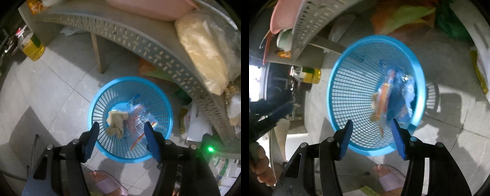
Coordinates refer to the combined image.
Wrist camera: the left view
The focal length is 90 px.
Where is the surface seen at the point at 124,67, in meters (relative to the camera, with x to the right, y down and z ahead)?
(0.023, -0.187, 0.482)

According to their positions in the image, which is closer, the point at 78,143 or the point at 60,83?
the point at 78,143

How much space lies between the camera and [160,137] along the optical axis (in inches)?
3.32

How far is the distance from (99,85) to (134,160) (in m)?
0.374

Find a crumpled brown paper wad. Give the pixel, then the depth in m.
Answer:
(116, 122), 0.361 m

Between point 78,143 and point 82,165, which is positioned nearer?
point 78,143

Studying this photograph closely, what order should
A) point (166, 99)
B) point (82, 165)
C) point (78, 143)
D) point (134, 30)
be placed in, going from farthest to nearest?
1. point (82, 165)
2. point (166, 99)
3. point (134, 30)
4. point (78, 143)

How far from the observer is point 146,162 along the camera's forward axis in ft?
1.377

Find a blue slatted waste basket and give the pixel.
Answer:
(96, 105)

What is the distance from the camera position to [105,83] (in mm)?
464

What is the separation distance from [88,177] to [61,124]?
1.080 feet

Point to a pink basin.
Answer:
[150, 9]

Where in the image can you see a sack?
(203, 49)

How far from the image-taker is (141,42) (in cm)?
12.6

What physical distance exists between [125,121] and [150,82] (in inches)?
8.00

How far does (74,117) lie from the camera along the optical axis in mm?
424

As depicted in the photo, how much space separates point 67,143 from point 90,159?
152mm

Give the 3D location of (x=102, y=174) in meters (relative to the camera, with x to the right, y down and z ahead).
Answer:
(-0.092, 0.375, 0.365)

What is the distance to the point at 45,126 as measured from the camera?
0.394 metres

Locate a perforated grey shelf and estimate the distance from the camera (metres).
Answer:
(150,44), 0.122 metres

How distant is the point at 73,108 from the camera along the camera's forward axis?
43.0cm

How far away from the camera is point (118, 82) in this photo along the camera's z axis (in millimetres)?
259

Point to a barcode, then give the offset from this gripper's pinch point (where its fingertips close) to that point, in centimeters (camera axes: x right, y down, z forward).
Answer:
(138, 123), offset (7.0, 4.8, 21.1)
